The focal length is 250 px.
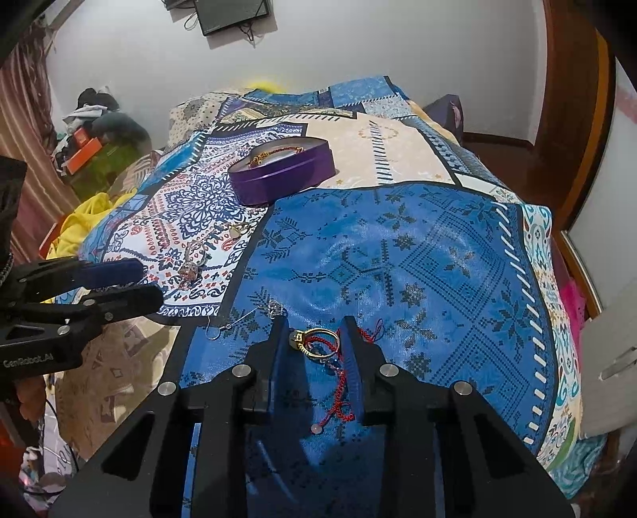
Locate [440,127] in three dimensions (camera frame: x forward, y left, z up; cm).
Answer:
(46.9, -31.4, 33.1)

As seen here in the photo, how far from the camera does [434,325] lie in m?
0.108

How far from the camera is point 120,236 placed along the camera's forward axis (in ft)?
0.625

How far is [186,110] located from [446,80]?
4.923 ft

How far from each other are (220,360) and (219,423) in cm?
6.6

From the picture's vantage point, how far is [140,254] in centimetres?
17.7

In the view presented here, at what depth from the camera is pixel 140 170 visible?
2.992 feet

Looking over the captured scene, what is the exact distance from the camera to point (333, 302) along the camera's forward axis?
0.430 feet

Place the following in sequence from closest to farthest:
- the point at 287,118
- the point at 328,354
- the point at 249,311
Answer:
1. the point at 328,354
2. the point at 249,311
3. the point at 287,118

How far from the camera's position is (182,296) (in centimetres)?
15.6

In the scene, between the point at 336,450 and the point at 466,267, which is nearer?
the point at 336,450

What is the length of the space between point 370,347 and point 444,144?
287 mm

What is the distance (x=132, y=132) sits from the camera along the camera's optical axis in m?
1.225

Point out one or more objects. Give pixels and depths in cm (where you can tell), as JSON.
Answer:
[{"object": "earring", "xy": [248, 316], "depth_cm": 13.4}, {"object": "gold band", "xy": [316, 342]}, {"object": "red cord bracelet", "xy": [337, 388]}]

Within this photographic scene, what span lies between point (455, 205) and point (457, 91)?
5.538 ft

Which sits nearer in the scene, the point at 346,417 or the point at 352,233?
the point at 346,417

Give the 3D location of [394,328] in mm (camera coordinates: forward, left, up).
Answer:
(113, -41, -32)

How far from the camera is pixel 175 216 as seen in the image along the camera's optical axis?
0.755 feet
